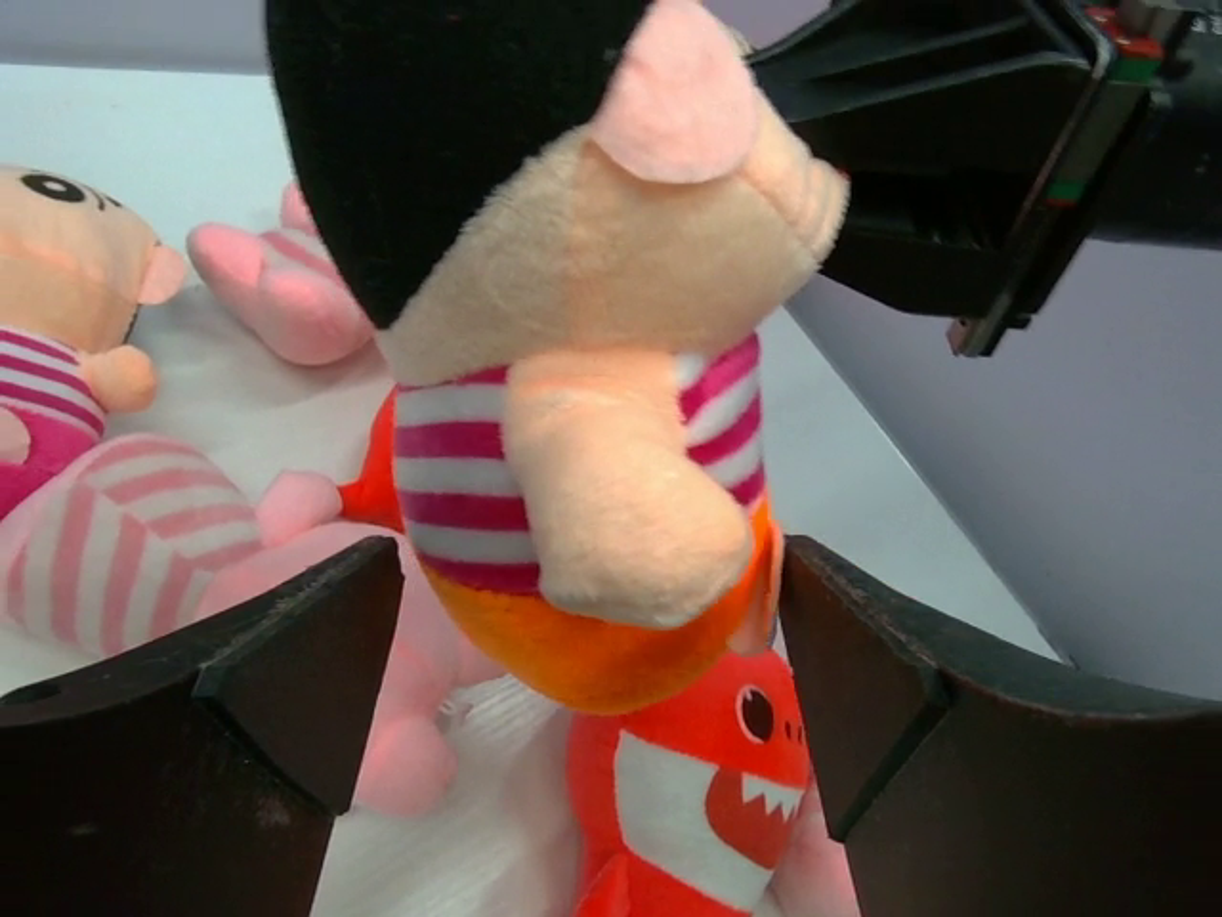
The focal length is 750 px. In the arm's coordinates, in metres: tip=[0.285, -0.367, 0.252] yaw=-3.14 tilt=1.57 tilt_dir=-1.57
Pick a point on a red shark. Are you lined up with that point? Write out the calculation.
Red shark: pixel (690, 784)
Going straight down, the gripper lands at: (586, 550)
Error right in the image ≈ 0.105 m
Error up in the image ≈ 0.006 m, ignoring height (the point only appears below the landing spot because of the viewpoint)
Image right, in the arm's axes = (cos(yaw), sin(yaw)) = (cos(-3.14), sin(-3.14)) = (-1.000, -0.002)
Image up, in the arm's axes = (-sin(yaw), cos(yaw)) = (0.002, -1.000)
Move = error right · image right + error up · image up = 0.105 · (-1.000, -0.002) + 0.006 · (0.002, -1.000) = (-0.105, -0.006) m
Target = tip + move = (0.285, -0.367) + (-0.105, -0.006) = (0.180, -0.373) m
Distance to move = √((-0.105)² + (-0.006)²) = 0.105 m
Lined up (within 0.02 m)? 0.105 ≥ 0.02, so no
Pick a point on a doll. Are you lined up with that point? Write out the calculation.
Doll: pixel (566, 230)
Going straight down, the gripper lands at: (586, 550)
Error right in the image ≈ -0.029 m
Error up in the image ≈ 0.010 m
Image right, in the arm's axes = (cos(yaw), sin(yaw)) = (cos(-3.14), sin(-3.14)) = (-1.000, -0.002)
Image up, in the arm's axes = (-sin(yaw), cos(yaw)) = (0.002, -1.000)
Move = error right · image right + error up · image up = -0.029 · (-1.000, -0.002) + 0.010 · (0.002, -1.000) = (0.029, -0.010) m
Target = tip + move = (0.285, -0.367) + (0.029, -0.010) = (0.314, -0.377) m
Distance to move = √(0.029² + (-0.010)²) = 0.031 m
Lined up (within 0.02 m)? 0.031 ≥ 0.02, so no
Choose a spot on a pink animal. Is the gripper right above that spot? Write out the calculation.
Pink animal: pixel (273, 277)
Going straight down, the gripper lands at: (586, 550)
Error right in the image ≈ -0.107 m
Error up in the image ≈ 0.224 m
Image right, in the arm's axes = (cos(yaw), sin(yaw)) = (cos(-3.14), sin(-3.14)) = (-1.000, -0.002)
Image up, in the arm's axes = (-sin(yaw), cos(yaw)) = (0.002, -1.000)
Move = error right · image right + error up · image up = -0.107 · (-1.000, -0.002) + 0.224 · (0.002, -1.000) = (0.107, -0.224) m
Target = tip + move = (0.285, -0.367) + (0.107, -0.224) = (0.392, -0.591) m
Distance to move = √(0.107² + (-0.224)²) = 0.248 m
Lined up (within 0.02 m)? 0.248 ≥ 0.02, so no
